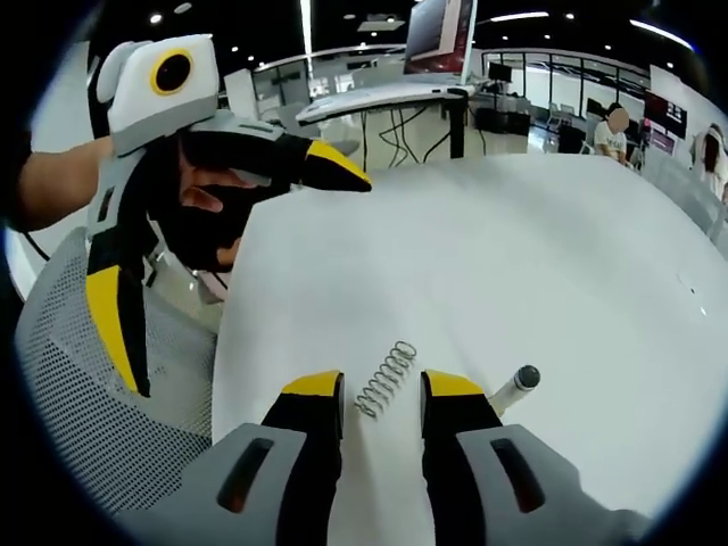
The photo places the metal pin at (519, 383) at a depth of 7.7 centimetres.
The distance between the camera and the spring at (387, 380) comes out to 14.2 centimetres.
Along the camera's viewing axis, point (201, 391) is 13.9 centimetres out.
Depth comparison of point (308, 96) and point (297, 353): the farther is point (308, 96).
The distance from the camera to point (393, 418) is 12.3 centimetres.
The distance from the camera to point (546, 170) is 38.5 centimetres.
Along the camera's viewing axis, point (245, 81) is 329.5 centimetres out.
From where the picture was taken, point (514, 258) is about 20.7 centimetres away.
